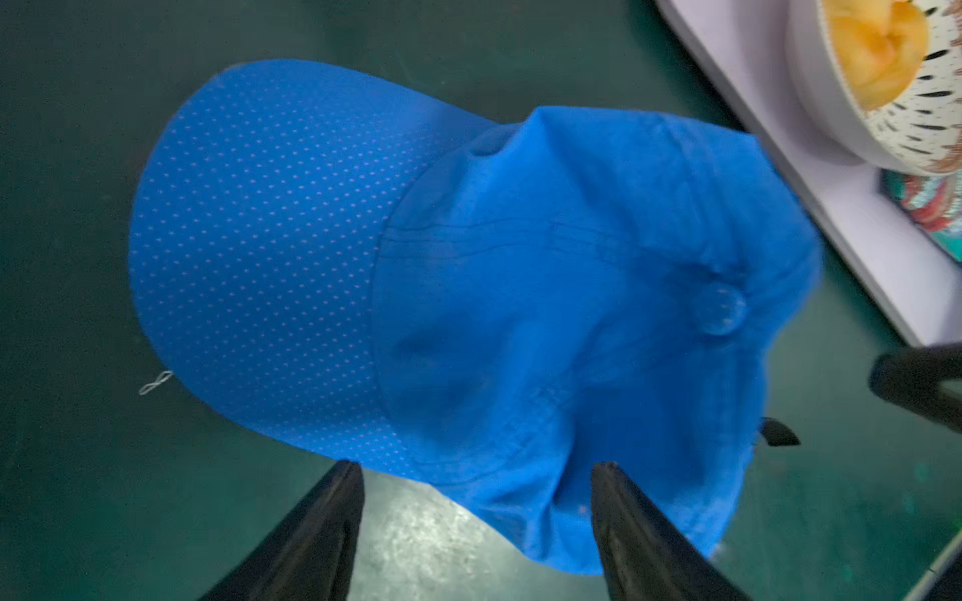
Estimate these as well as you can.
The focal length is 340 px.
1. Horizontal and vertical move so the jaws point at the blue baseball cap?
A) 4 centimeters to the right and 3 centimeters down B) 4 centimeters to the left and 3 centimeters up C) 4 centimeters to the left and 3 centimeters down D) 4 centimeters to the right and 3 centimeters up
B
2. What's the approach-axis offset to the blue baseball cap from the fingertips?
A) 3 centimeters B) 8 centimeters C) 12 centimeters D) 5 centimeters
D
